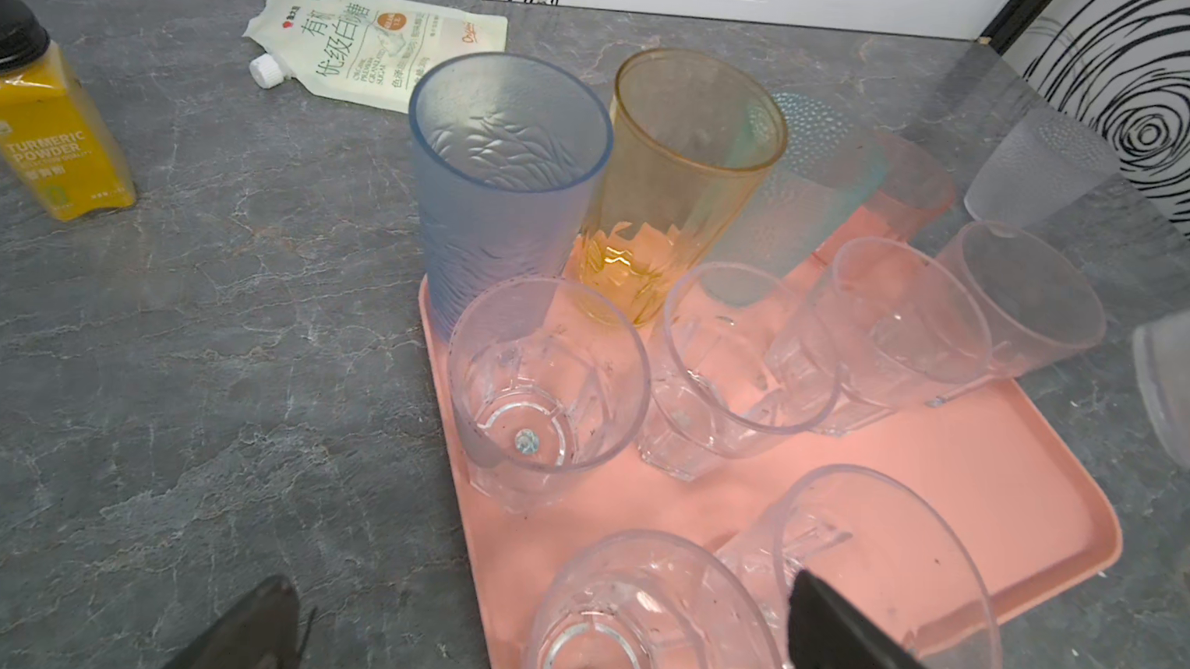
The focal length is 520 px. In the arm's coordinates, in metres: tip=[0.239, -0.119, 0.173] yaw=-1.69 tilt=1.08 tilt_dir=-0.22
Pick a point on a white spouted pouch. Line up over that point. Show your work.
White spouted pouch: pixel (354, 44)
Where the gripper would land: (466, 656)
Error right in the picture ≈ -0.122 m
Error up in the picture ≈ 0.400 m
Picture right, in the arm's axes = (cos(yaw), sin(yaw)) = (cos(-1.69), sin(-1.69)) = (-0.119, -0.993)
Picture up, in the arm's axes = (-sin(yaw), cos(yaw)) = (0.993, -0.119)
Move = error right · picture right + error up · picture up = -0.122 · (-0.119, -0.993) + 0.400 · (0.993, -0.119) = (0.412, 0.074) m
New position = tip + move = (0.239, -0.119) + (0.412, 0.074) = (0.651, -0.045) m
Length of the move = √(0.412² + 0.074²) = 0.419 m
Lined up already (within 0.02 m)? 0.419 ≥ 0.02, so no
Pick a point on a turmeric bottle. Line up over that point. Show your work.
Turmeric bottle: pixel (16, 86)
Where the gripper would land: (466, 656)
Error right in the picture ≈ -0.236 m
Error up in the picture ≈ 0.212 m
Picture right, in the arm's axes = (cos(yaw), sin(yaw)) = (cos(-1.69), sin(-1.69)) = (-0.119, -0.993)
Picture up, in the arm's axes = (-sin(yaw), cos(yaw)) = (0.993, -0.119)
Move = error right · picture right + error up · picture up = -0.236 · (-0.119, -0.993) + 0.212 · (0.993, -0.119) = (0.239, 0.209) m
New position = tip + move = (0.239, -0.119) + (0.239, 0.209) = (0.478, 0.090) m
Length of the move = √(0.239² + 0.209²) = 0.317 m
Lined up already (within 0.02 m)? 0.317 ≥ 0.02, so no
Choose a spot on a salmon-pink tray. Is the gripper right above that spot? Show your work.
Salmon-pink tray: pixel (978, 452)
Where the gripper would land: (466, 656)
Error right in the picture ≈ 0.318 m
Error up in the picture ≈ 0.102 m
Picture right, in the arm's axes = (cos(yaw), sin(yaw)) = (cos(-1.69), sin(-1.69)) = (-0.119, -0.993)
Picture up, in the arm's axes = (-sin(yaw), cos(yaw)) = (0.993, -0.119)
Move = error right · picture right + error up · picture up = 0.318 · (-0.119, -0.993) + 0.102 · (0.993, -0.119) = (0.063, -0.328) m
New position = tip + move = (0.239, -0.119) + (0.063, -0.328) = (0.302, -0.447) m
Length of the move = √(0.063² + (-0.328)²) = 0.334 m
Lined up (within 0.02 m)? 0.334 ≥ 0.02, so no
